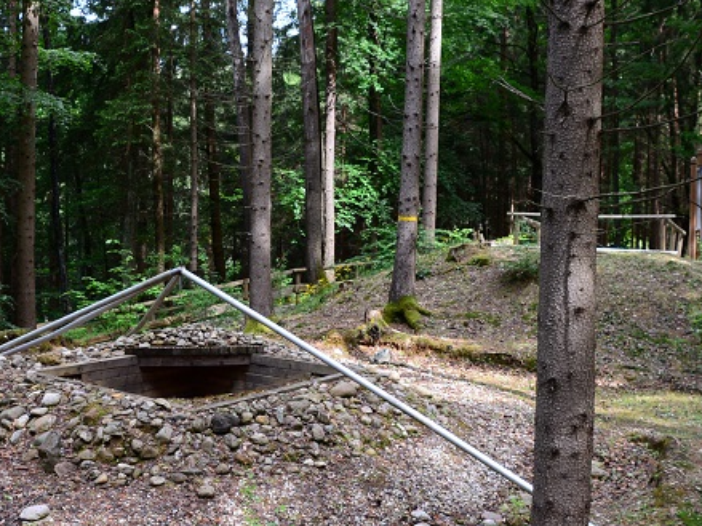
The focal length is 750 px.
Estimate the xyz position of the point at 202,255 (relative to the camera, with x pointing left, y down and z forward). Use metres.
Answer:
(4.89, -0.27, 23.85)

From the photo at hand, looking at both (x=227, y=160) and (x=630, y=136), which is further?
(x=630, y=136)

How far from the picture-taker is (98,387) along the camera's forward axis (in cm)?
743

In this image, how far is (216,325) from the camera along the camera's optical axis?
12.6 m

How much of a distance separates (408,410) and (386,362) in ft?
13.8

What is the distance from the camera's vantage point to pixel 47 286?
2549 centimetres

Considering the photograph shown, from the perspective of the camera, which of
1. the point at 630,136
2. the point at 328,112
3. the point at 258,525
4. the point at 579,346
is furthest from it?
the point at 630,136

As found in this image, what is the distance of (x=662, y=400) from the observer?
10134 mm

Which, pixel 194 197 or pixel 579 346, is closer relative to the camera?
pixel 579 346

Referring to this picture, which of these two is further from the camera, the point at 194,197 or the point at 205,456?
the point at 194,197

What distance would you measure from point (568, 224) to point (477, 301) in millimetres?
10555

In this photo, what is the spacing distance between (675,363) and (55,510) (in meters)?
9.30

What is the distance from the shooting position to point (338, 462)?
6776 mm

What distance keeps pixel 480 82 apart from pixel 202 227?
410 inches

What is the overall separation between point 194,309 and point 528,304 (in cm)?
620

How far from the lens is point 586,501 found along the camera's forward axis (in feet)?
11.1

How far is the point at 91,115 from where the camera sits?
67.1ft

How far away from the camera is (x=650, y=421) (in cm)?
910

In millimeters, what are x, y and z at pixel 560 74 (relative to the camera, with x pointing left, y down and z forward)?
(-873, -806, 3295)

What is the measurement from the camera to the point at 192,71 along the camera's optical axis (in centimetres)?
1822

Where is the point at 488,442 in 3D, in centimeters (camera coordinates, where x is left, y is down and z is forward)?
(-133, 177, 769)

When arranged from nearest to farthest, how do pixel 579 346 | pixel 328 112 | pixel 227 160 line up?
pixel 579 346
pixel 328 112
pixel 227 160

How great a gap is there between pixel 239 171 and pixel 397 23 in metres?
6.42
